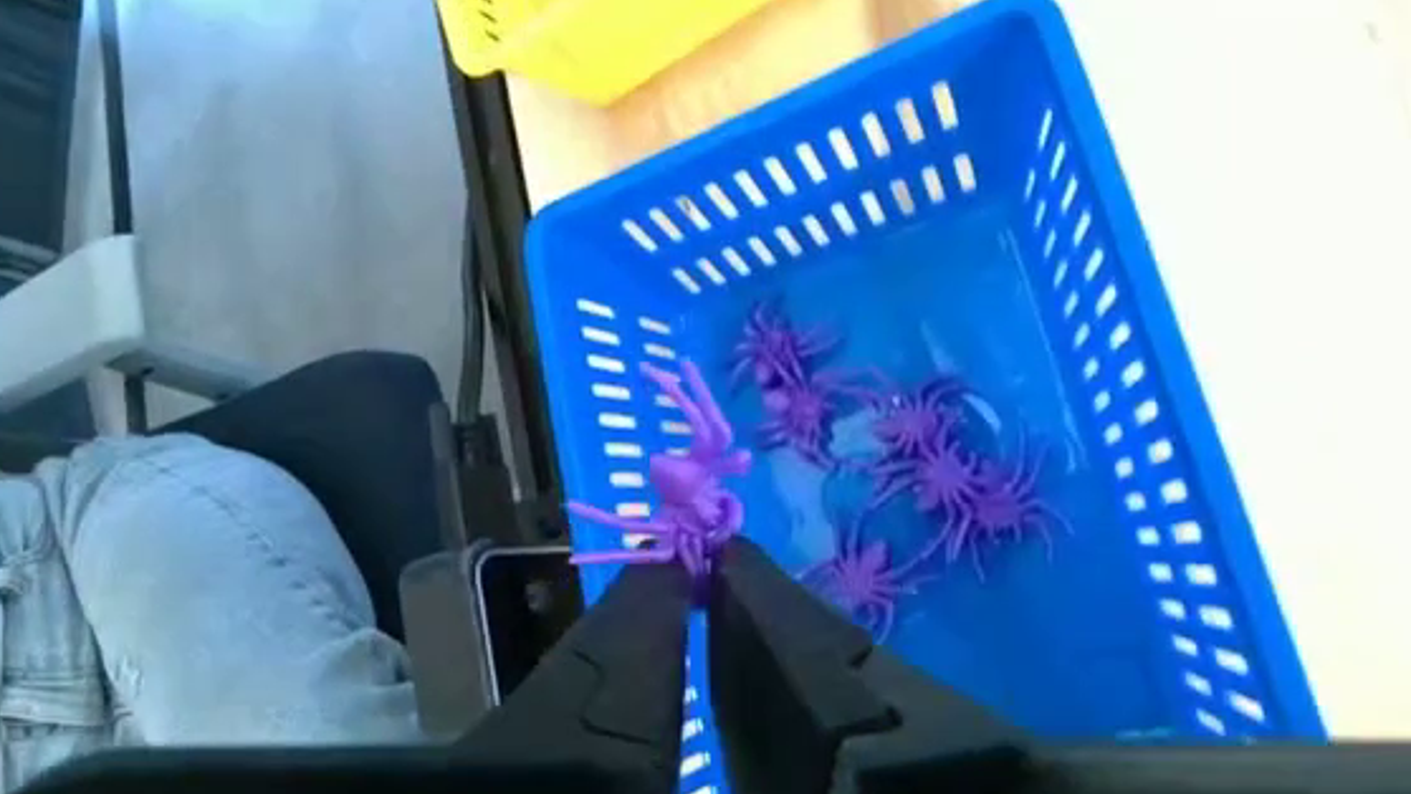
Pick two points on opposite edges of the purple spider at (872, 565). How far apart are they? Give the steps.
True span ≈ 2.0 cm
Endpoints: (840, 539), (906, 594)
Span in pixels = sqrt((906 - 840)^2 + (594 - 539)^2) = 86 px
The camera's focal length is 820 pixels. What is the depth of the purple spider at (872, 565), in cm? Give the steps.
Depth = focal length * true span / span in pixels = 820 * 2.0 / 86 = 19.1 cm
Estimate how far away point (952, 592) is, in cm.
19.0
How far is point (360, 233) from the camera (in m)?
1.436
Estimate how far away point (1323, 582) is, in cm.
15.9
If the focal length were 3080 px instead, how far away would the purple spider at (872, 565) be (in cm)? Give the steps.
Depth = focal length * true span / span in pixels = 3080 * 2.0 / 86 = 71.6 cm
